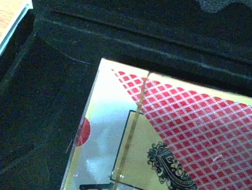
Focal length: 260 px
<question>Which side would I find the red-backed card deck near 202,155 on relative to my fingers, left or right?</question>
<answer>right</answer>
